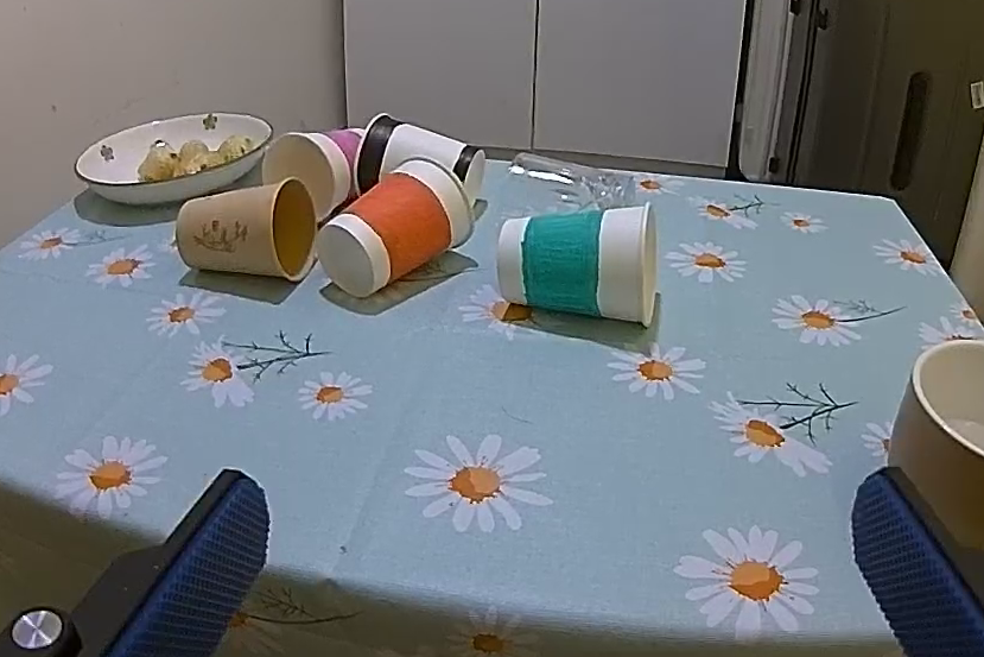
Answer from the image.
Q1. If the brown paper cup seen at <256, 232> is struck on the side facing away from the teal-banded cup seen at <579, 264>, which way does it get knocked from the camera's view, right or left?
A1. right

Q2. If the teal-banded cup seen at <579, 264> should be pushed away from the brown paper cup seen at <256, 232>, do the fingers go on its right or left side in the camera image?
A2. left

